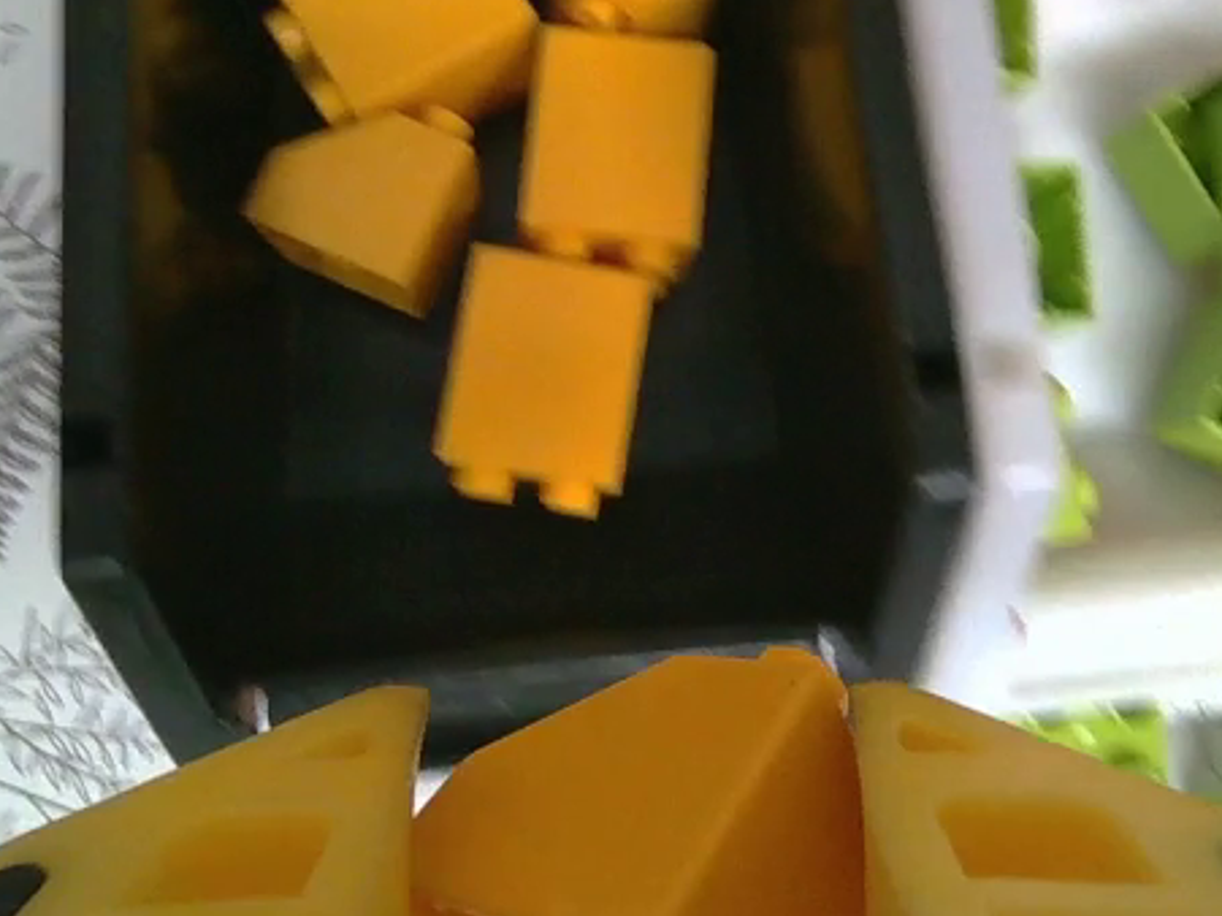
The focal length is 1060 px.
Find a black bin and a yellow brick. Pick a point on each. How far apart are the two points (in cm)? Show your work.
Black bin: at (269, 535), depth ≈ 19.3 cm
Yellow brick: at (540, 394), depth ≈ 18.3 cm
Gap across the image ≈ 5.7 cm
Depth gap = 19.3 - 18.3 = 1.0 cm
Total distance = sqrt(gap across the image^2 + depth gap^2) = sqrt(5.7^2 + 1.0^2) = 5.8 cm
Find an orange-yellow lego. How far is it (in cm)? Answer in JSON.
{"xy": [402, 14], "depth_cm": 19.4}
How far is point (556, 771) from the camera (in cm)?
8.7
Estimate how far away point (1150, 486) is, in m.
0.219
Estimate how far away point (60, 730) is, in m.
0.203
